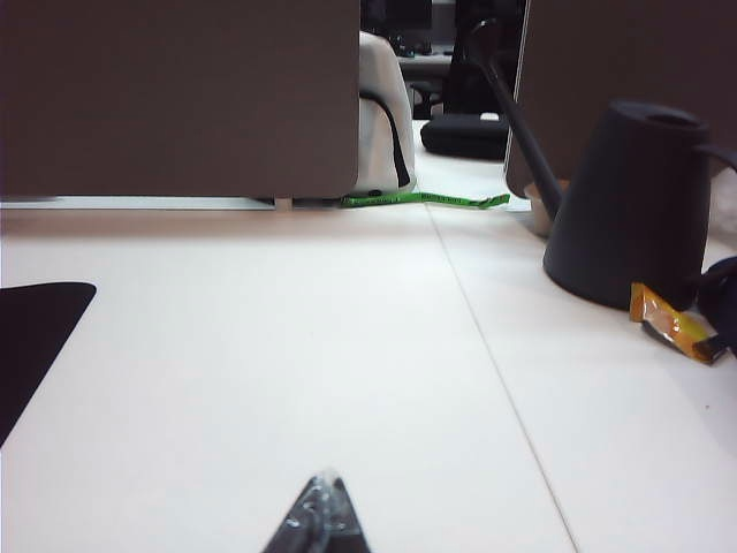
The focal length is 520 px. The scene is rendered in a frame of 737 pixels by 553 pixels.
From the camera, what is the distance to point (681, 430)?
34.6 cm

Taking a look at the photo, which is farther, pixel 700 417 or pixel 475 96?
pixel 475 96

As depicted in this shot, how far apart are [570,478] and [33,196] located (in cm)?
70.9

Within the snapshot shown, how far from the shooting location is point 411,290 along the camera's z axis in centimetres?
51.2

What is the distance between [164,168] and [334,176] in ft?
0.715

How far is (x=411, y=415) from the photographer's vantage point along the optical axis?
352mm

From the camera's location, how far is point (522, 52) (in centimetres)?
63.9

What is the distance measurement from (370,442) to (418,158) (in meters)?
0.757

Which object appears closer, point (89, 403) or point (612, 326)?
point (89, 403)

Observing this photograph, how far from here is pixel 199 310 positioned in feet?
1.542

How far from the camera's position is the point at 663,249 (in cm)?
46.1

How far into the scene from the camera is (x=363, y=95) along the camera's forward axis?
72.0 cm

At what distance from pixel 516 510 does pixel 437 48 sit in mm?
3963

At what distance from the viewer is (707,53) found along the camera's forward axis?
1.952ft

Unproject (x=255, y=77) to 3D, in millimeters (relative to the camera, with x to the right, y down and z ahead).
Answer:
(-144, -236, 631)

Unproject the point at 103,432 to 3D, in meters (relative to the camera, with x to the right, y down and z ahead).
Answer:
(-0.171, 0.099, 0.332)

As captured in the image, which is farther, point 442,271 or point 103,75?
point 103,75

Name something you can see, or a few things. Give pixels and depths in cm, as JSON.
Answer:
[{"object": "snack wrapper", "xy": [674, 322], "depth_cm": 44.1}, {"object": "black kettle", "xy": [627, 209], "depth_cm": 46.5}]
